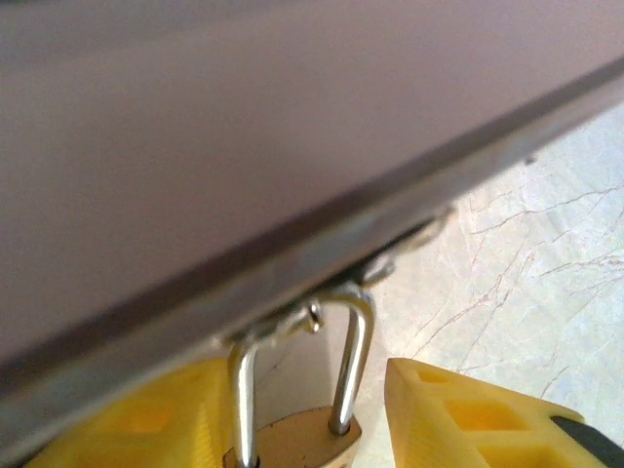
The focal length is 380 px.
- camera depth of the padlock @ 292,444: 87 mm
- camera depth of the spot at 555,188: 150 mm
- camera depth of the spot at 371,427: 109 mm
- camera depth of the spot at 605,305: 149 mm
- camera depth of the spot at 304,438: 89 mm
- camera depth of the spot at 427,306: 122 mm
